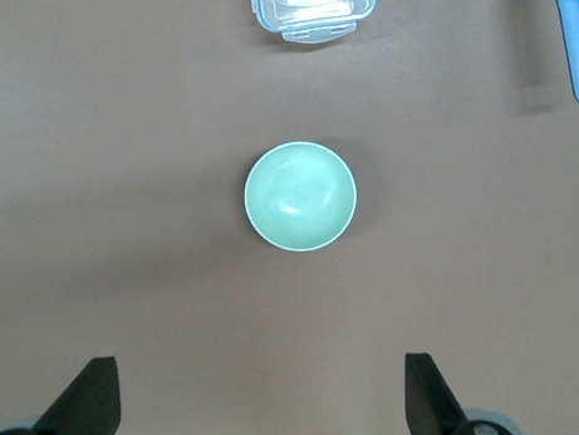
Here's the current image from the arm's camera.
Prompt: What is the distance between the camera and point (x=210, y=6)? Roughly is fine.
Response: 23 inches

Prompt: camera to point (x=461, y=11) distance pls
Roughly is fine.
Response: 23 inches

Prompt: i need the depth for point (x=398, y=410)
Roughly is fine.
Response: 27 inches

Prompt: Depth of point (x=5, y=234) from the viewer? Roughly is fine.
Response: 26 inches

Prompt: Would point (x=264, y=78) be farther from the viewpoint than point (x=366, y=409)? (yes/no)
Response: no

